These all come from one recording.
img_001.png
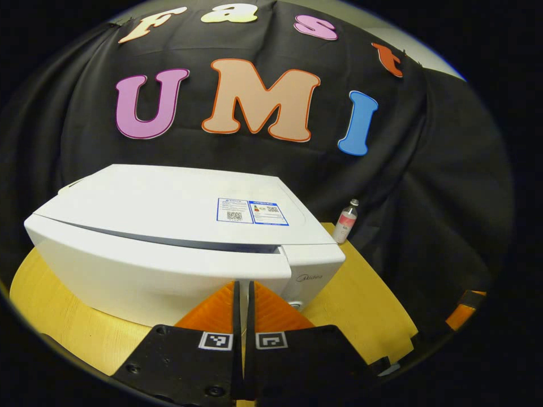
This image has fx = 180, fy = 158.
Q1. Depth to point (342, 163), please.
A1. 24.5 in

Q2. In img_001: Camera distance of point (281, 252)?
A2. 6.3 in

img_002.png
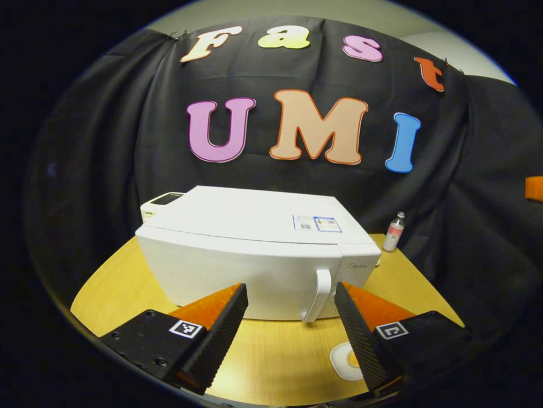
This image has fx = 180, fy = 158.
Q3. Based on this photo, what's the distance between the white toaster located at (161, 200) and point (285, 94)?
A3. 24.9 in

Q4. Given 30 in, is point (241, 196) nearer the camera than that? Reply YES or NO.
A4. YES

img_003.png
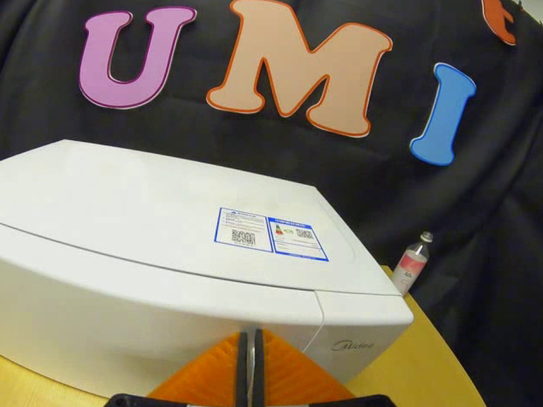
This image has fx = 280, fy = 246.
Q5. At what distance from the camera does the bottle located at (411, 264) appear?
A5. 19.9 in

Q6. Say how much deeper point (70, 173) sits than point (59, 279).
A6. 4.1 in

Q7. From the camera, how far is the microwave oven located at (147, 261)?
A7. 5.1 in

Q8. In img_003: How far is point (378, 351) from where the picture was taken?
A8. 5.9 in

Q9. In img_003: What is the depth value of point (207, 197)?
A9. 9.2 in

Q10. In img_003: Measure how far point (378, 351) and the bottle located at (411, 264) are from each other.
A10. 16.5 in

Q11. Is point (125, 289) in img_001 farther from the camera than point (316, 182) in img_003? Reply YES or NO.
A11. NO

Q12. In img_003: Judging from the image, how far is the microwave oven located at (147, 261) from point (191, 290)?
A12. 1.2 in

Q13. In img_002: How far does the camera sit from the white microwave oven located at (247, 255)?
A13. 9.0 in

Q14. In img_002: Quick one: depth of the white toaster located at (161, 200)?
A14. 23.2 in

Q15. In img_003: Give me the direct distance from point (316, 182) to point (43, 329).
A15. 21.9 in

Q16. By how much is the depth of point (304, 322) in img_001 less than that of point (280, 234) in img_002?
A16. 7.1 in

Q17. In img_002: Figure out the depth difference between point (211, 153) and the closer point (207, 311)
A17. 23.6 in

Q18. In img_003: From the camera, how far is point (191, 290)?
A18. 4.7 in

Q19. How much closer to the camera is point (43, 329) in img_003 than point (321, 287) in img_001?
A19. 3.2 in

